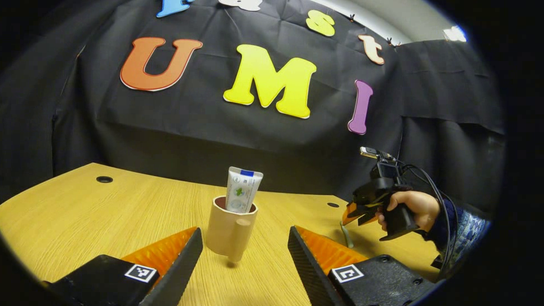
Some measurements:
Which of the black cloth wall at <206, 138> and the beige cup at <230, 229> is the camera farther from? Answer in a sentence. For the black cloth wall at <206, 138> versus the beige cup at <230, 229>, the deeper object is the black cloth wall.
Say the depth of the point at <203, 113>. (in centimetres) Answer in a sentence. From the viewpoint of this photo, the point at <203, 113> is 55.6 cm away.
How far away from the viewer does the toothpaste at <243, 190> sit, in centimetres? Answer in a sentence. In this image, the depth of the toothpaste at <243, 190> is roughly 23.8 cm.
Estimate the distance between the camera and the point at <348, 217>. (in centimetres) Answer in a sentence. The point at <348, 217> has a depth from the camera of 36.4 cm.
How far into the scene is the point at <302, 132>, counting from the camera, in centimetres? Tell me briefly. The point at <302, 132> sits 69.4 cm from the camera.
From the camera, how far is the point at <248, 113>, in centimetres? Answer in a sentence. The point at <248, 113> lies at roughly 61.3 cm from the camera.
